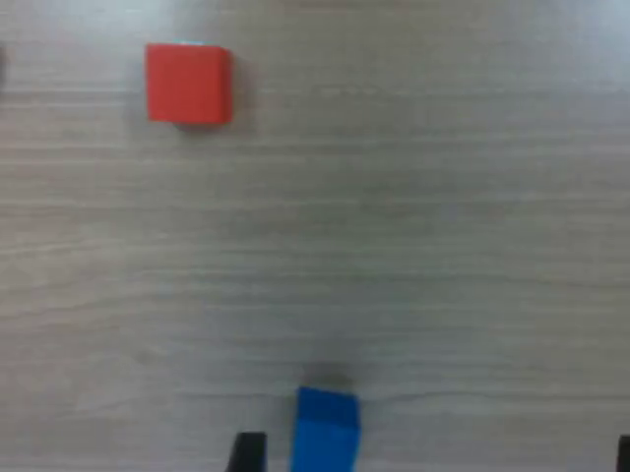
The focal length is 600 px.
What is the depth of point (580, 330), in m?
0.250
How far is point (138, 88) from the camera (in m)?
0.231
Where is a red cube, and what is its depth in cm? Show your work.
Pixel: (189, 83)
Endpoints: (146, 84), (232, 84)
Apparent span = 232 − 146 = 86 px
Actual span ≈ 3.2 cm
Distance from the camera = focal length × actual span / apparent span = 600 × 3.2 / 86 = 22.3 cm
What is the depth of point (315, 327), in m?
0.253
